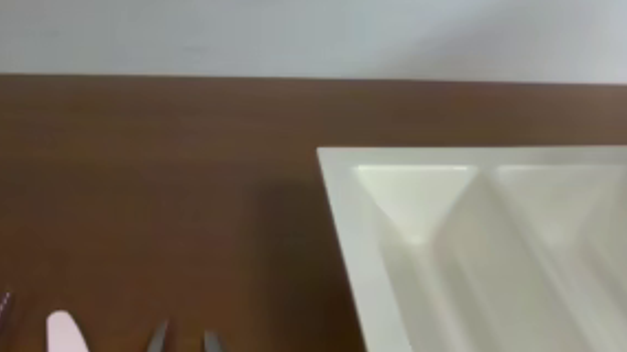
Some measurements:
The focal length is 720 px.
[INFO] nearest pick (the point at column 75, row 258, the point at column 212, row 108): the point at column 75, row 258
[INFO] depth of the point at column 403, row 199: 410 mm
[INFO] the point at column 229, row 267 compared to the point at column 60, row 146, nearer: the point at column 229, row 267
[INFO] viewer distance to the point at column 78, row 7: 581 mm
